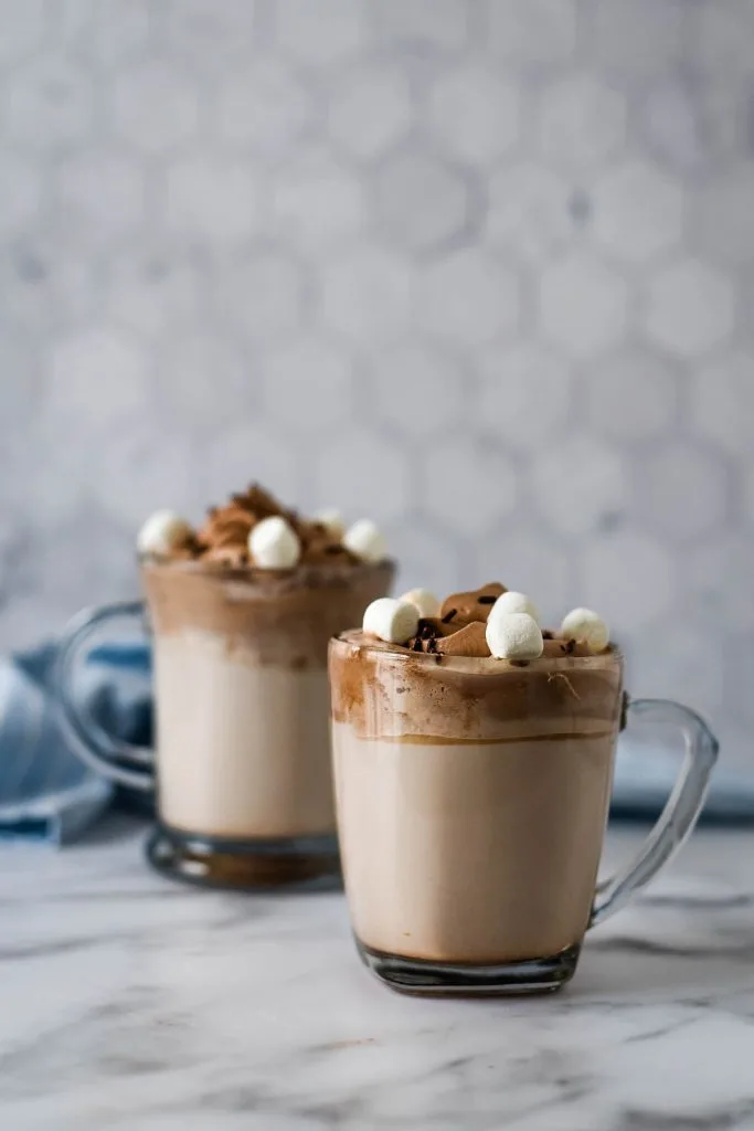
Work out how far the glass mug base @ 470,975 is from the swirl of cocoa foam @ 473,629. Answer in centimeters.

10.1

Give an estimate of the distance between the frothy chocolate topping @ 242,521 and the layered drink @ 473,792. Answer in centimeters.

17.3

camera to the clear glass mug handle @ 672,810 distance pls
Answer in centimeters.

64.3

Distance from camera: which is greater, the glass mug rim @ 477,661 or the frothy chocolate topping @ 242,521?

frothy chocolate topping

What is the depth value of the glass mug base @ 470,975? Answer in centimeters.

61.7

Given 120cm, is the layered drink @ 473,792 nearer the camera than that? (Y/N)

Y

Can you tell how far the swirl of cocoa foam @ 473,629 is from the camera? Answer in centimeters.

60.4

